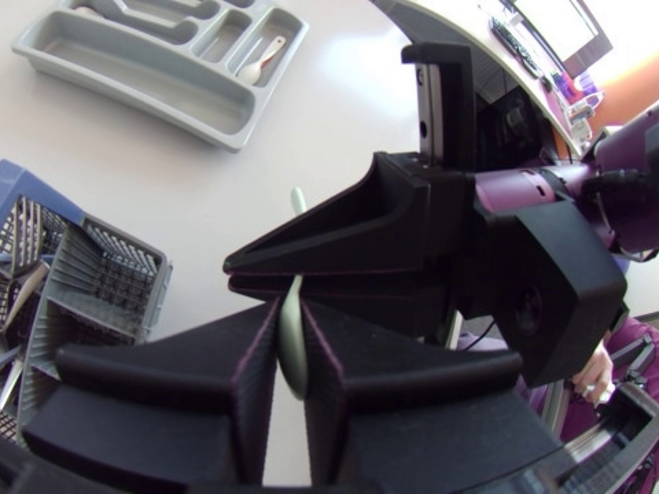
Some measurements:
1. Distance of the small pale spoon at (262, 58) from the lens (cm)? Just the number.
37.5
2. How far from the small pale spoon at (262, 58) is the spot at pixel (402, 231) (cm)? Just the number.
39.3
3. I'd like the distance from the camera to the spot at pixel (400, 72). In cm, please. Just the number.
52.6
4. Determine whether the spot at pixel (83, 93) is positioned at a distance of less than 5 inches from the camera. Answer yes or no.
no
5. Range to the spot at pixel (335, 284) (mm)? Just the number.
129
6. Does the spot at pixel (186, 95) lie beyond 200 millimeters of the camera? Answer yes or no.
yes
